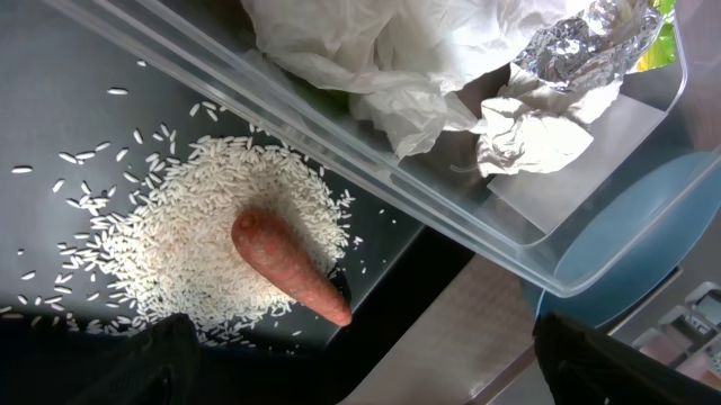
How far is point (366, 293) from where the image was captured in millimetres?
279

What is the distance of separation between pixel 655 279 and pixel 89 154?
48.0 cm

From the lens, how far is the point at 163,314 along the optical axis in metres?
0.22

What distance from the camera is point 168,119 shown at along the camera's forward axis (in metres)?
0.16

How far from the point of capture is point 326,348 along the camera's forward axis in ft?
0.97

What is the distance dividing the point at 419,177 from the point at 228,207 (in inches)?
4.55

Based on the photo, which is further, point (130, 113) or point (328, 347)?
point (328, 347)

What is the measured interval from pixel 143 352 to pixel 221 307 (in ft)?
0.54

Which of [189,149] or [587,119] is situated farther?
[587,119]

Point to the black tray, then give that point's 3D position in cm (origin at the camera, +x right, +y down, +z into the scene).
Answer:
(68, 113), at (-11.9, -3.6, 14.5)

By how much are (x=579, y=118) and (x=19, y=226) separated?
28.1 centimetres

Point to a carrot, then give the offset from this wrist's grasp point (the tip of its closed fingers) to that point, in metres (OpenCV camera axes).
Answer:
(286, 264), offset (-0.039, -0.001, 0.096)

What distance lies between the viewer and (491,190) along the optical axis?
0.25m

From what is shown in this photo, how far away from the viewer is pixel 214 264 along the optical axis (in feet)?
0.68

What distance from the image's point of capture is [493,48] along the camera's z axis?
5.70 inches

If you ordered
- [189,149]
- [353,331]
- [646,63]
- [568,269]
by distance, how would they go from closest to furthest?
1. [646,63]
2. [189,149]
3. [568,269]
4. [353,331]

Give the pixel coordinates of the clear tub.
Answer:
(452, 192)

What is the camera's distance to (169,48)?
14.1 centimetres

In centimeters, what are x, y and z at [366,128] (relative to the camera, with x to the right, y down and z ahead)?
(0.2, -3.6, 17.9)

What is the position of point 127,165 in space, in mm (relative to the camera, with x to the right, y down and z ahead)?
(-107, -17, 164)
